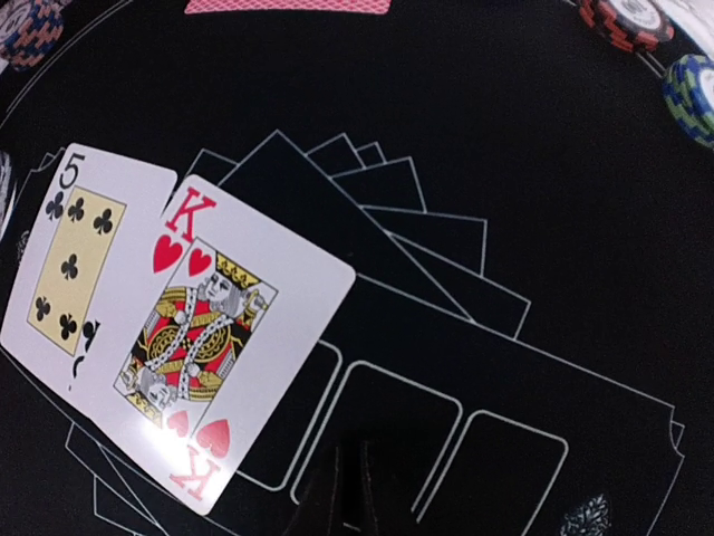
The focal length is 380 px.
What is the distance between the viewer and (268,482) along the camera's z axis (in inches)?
3.74

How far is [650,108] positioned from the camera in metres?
0.106

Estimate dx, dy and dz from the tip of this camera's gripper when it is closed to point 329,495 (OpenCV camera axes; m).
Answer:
(-0.005, -0.005, -0.025)

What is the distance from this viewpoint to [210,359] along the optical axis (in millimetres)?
103

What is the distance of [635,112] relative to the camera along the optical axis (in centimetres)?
10.7

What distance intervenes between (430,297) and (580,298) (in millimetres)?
45

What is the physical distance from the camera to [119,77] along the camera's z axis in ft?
0.422

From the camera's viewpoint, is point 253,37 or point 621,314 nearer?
point 621,314

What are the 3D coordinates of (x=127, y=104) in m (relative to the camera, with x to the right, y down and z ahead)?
(-0.086, -0.063, 0.125)

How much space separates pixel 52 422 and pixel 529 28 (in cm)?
23.0

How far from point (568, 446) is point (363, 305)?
7.3 cm

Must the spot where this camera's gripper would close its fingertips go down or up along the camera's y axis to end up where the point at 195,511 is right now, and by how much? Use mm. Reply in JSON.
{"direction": "down", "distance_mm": 23}

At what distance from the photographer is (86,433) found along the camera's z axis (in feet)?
0.333

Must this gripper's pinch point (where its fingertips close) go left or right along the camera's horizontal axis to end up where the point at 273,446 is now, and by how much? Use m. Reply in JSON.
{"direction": "left", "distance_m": 0.021}

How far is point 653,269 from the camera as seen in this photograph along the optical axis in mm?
96

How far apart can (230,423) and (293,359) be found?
27 mm

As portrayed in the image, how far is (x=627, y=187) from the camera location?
10.2cm

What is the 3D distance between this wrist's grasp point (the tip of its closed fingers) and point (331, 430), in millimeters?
10

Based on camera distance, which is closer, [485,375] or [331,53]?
[485,375]

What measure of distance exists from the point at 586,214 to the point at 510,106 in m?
0.042

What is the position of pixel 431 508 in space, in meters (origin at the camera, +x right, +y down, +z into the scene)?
(0.023, 0.067, 0.090)

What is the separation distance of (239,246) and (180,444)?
6.2 centimetres

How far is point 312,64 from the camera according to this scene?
4.70 inches

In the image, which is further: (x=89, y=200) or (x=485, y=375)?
(x=89, y=200)

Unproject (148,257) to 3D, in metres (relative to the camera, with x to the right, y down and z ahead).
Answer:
(-0.063, -0.002, 0.111)
